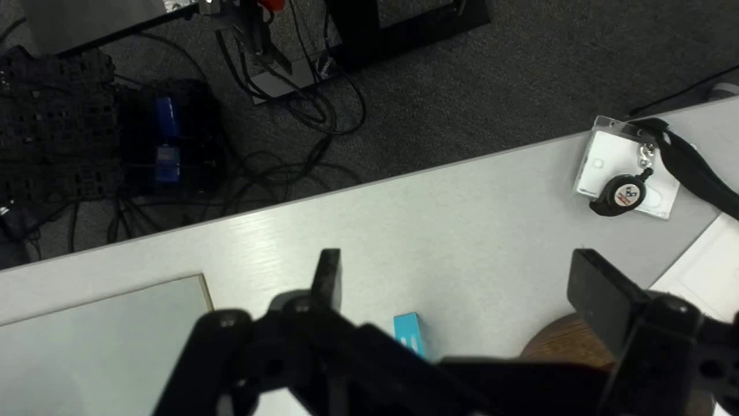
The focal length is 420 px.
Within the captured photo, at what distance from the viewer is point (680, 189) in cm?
36.7

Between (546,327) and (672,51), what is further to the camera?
(672,51)

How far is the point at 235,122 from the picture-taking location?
45.11 inches

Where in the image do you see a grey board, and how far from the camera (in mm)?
(116, 347), 412 mm

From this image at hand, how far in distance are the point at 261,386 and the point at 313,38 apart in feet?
3.582

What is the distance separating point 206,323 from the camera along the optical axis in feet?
0.351

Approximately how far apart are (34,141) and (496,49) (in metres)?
0.996

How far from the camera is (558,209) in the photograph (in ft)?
1.231

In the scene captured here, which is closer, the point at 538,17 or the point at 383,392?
the point at 383,392

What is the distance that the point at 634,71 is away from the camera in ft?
3.443

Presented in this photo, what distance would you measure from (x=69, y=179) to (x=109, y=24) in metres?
0.439

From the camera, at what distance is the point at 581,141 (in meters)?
0.368

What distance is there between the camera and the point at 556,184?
14.68 inches

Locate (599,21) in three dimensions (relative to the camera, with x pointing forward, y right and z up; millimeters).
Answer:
(1043, 562, 460)

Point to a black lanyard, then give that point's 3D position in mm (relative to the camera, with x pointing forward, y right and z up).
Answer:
[626,185], at (344, 207, 19)

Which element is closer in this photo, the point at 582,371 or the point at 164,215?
the point at 582,371

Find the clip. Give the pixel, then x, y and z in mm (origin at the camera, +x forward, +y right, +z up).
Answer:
[408,330], at (372, 33, -107)

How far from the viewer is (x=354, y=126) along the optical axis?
112.0 centimetres

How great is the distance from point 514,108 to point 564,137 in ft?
2.505

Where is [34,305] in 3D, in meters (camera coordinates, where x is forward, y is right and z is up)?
(0.415, -0.330, -0.095)
